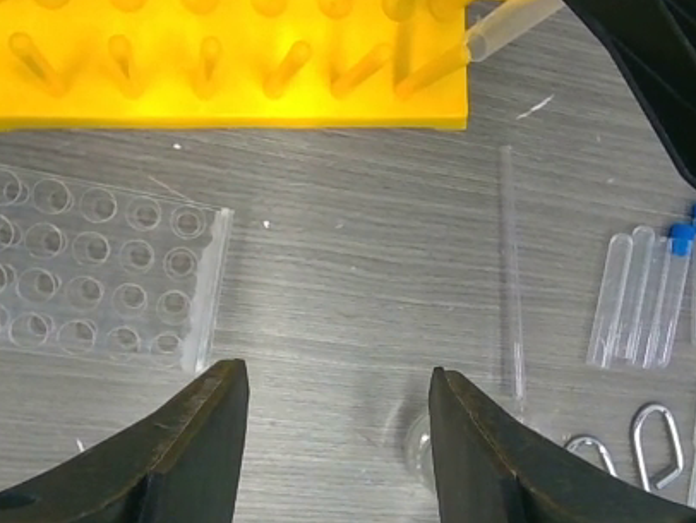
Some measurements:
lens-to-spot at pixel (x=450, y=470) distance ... 4.6 inches.
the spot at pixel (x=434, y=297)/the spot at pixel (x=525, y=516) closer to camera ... The spot at pixel (x=525, y=516).
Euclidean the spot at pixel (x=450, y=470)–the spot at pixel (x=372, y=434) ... 9.4 inches.
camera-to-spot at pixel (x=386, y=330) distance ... 13.8 inches.
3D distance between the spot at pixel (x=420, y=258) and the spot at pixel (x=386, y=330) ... 1.6 inches.
